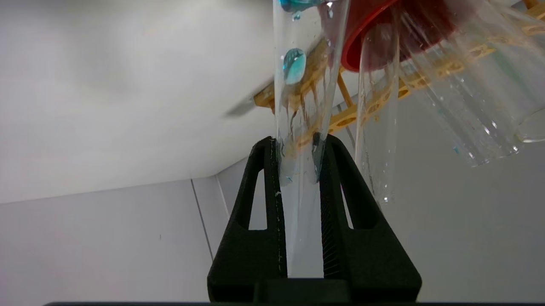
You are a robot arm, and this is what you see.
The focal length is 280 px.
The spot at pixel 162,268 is 19.0 centimetres above the table.
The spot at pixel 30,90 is 0.0 centimetres above the table.
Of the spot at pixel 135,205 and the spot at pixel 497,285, the spot at pixel 497,285 is higher.
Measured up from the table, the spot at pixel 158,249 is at 14.9 centimetres.
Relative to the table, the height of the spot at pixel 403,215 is 23.4 centimetres.
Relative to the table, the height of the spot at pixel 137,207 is 4.8 centimetres.
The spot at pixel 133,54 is 0.0 centimetres above the table.
